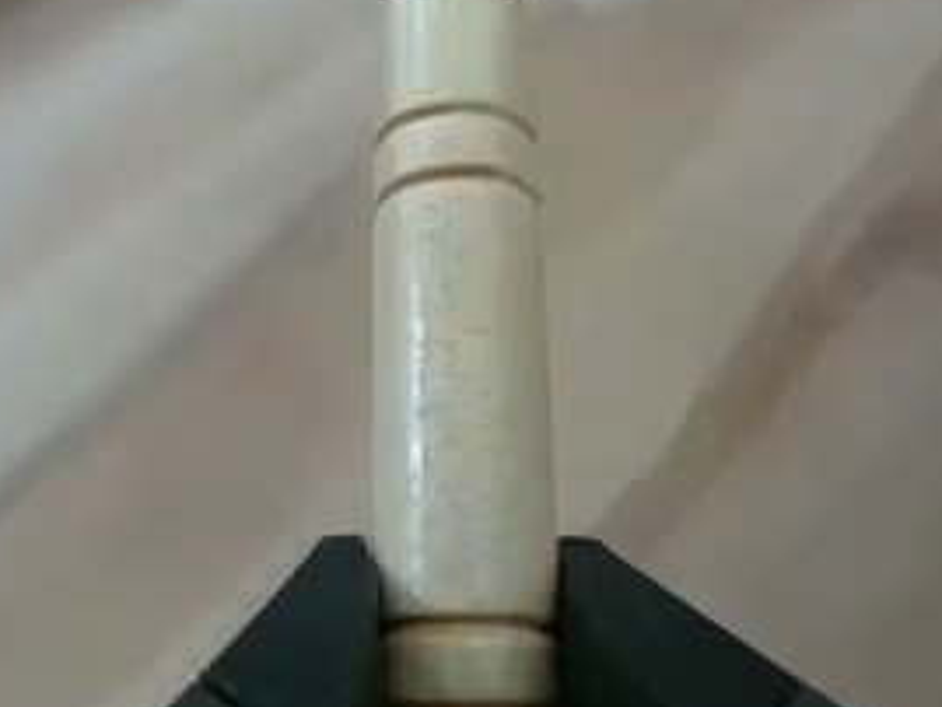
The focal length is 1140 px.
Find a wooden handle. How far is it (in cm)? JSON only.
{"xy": [463, 393], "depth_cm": 10.1}
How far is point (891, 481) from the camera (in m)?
0.235
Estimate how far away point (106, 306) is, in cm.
26.2
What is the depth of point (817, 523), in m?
0.230
